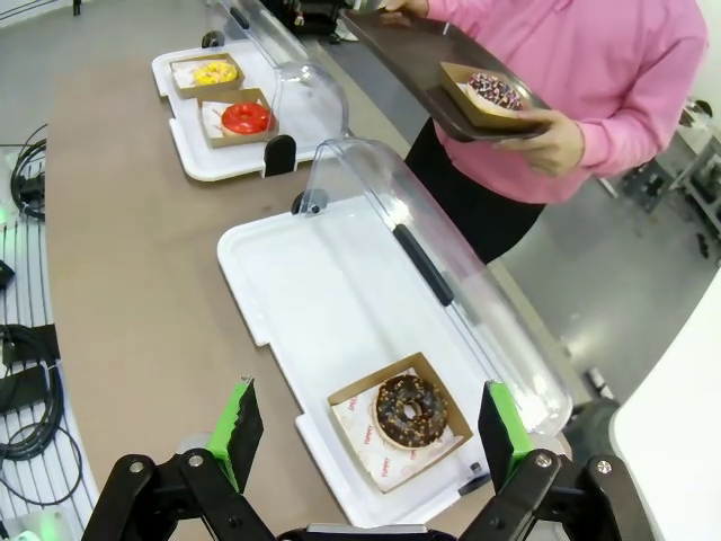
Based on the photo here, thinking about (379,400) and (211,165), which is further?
(211,165)

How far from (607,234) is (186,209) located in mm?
2742

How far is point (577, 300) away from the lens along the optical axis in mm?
2050

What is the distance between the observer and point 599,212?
2591 millimetres

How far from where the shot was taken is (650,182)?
2.850 meters

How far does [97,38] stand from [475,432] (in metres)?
3.186

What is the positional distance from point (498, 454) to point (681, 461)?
82.7 centimetres

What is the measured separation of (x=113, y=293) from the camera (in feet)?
1.586

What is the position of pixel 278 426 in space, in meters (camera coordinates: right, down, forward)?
(-0.098, 0.173, 0.456)

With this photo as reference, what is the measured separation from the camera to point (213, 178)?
602 mm

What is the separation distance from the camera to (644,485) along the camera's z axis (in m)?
0.538

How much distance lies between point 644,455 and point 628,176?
10.600ft

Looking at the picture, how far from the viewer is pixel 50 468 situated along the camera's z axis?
1.456 feet

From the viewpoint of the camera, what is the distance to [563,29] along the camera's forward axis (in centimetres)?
55.8

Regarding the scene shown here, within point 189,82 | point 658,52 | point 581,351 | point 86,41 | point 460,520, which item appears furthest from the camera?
point 86,41

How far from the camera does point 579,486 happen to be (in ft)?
0.290

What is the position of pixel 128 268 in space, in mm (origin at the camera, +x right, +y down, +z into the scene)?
(-325, -16, 509)

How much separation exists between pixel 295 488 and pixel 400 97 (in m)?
2.678

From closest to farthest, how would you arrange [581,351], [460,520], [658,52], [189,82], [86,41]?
[460,520], [658,52], [189,82], [581,351], [86,41]

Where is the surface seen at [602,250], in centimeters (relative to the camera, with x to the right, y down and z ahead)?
(158.2, -19.2, 236.0)

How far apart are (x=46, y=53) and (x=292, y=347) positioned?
9.895ft

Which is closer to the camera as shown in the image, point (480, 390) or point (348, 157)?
point (348, 157)

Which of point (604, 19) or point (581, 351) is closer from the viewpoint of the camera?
point (604, 19)
